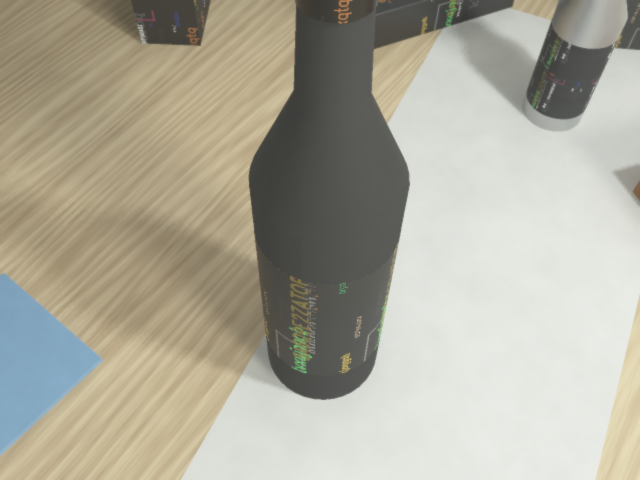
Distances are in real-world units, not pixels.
how far the spot at [257, 291] from the spot at [148, 175]
Tell me briefly. Roughly 145 mm in a straight line.
What's the depth of the spot at [280, 302] in this frame? Answer in a sentence. The depth is 361 mm.
Say which is nearer to the lens: the spot at [271, 322] or the spot at [148, 175]. Answer in a sentence. Pretty sure it's the spot at [271, 322].
